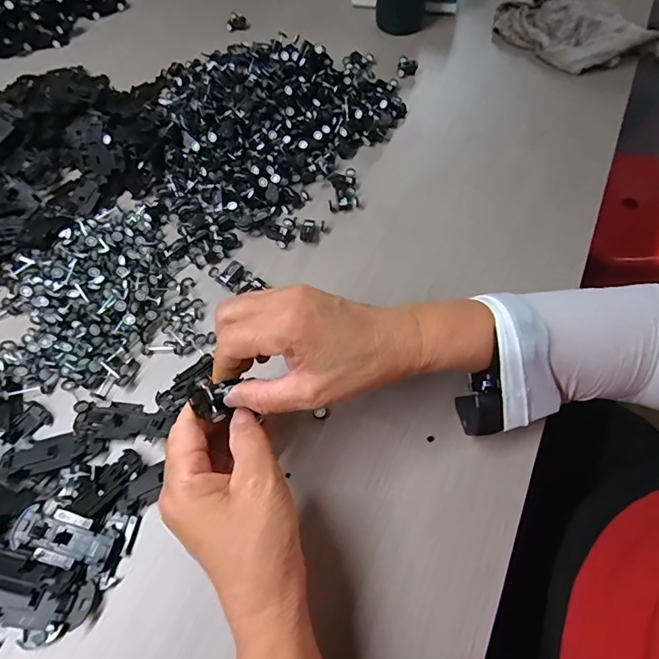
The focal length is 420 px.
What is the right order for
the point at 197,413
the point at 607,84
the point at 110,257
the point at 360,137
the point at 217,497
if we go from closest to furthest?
the point at 217,497, the point at 197,413, the point at 110,257, the point at 360,137, the point at 607,84

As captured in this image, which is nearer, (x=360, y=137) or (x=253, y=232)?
(x=253, y=232)

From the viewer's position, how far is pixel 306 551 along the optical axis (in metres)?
0.295

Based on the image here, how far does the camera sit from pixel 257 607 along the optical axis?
8.44 inches

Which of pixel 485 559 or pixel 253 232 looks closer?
pixel 485 559

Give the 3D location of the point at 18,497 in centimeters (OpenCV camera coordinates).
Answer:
(-21.8, 11.8, 30.9)

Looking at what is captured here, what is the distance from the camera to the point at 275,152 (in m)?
0.442

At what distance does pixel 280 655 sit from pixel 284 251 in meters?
0.314

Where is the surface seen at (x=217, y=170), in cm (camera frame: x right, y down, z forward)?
(-11.9, -17.0, 45.2)

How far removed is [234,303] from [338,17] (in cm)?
62.8

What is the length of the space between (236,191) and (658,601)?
481 mm

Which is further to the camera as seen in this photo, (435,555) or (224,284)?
(224,284)

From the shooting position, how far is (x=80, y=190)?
0.446 m

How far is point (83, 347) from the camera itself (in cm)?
35.2

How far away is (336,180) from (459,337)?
251 millimetres

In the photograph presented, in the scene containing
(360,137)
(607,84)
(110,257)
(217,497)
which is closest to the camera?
(217,497)

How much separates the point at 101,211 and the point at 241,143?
0.163 metres

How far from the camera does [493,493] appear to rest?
0.313 meters

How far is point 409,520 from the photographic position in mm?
313

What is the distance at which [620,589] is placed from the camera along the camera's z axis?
1.022ft

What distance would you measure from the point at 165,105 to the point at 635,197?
32.27 inches

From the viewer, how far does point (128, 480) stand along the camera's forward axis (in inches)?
12.32

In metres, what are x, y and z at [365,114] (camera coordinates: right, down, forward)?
(0.042, -0.253, 0.488)
